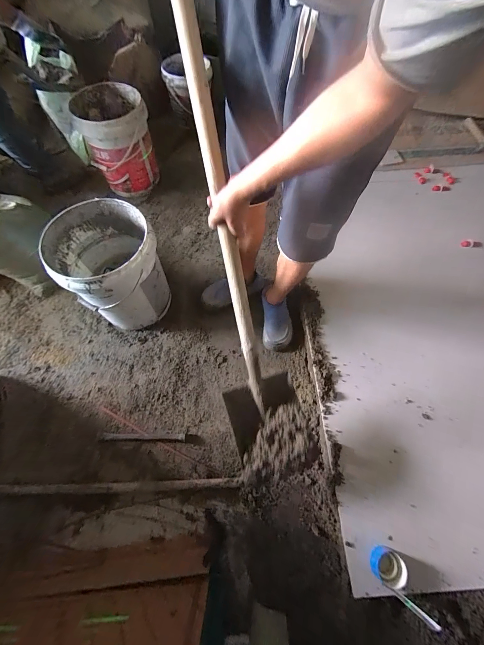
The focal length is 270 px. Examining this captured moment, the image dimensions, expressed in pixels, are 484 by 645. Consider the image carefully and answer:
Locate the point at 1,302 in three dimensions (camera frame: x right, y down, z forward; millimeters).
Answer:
(-959, -78, 1071)

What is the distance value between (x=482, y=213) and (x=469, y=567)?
53.34 inches

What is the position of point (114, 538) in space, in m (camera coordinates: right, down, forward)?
(-0.364, 0.619, 0.768)

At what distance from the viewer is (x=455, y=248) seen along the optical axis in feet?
3.941

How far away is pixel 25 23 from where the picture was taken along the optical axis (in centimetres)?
112.3

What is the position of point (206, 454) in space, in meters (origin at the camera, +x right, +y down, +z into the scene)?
(-0.113, 0.419, 0.850)

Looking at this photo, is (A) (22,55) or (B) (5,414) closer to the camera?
(B) (5,414)

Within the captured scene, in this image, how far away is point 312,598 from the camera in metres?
0.691

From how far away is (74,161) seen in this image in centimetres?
148.6

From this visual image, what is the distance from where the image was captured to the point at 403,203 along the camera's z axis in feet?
4.278

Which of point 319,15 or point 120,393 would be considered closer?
point 319,15

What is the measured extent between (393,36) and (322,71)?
210 mm

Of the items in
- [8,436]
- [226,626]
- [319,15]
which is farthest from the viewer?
[8,436]

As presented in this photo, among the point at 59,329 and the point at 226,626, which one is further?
the point at 59,329

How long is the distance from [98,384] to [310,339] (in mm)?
760

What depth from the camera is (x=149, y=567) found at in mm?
714

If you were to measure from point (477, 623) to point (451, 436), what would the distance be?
16.47 inches

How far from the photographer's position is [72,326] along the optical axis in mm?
1041

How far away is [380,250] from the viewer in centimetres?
131.8

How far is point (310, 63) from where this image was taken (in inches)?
15.78

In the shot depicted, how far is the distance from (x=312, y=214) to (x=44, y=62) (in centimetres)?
143.1

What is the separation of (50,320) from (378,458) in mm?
1254

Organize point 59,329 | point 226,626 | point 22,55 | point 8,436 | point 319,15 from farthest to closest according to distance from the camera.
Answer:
point 22,55, point 59,329, point 8,436, point 226,626, point 319,15
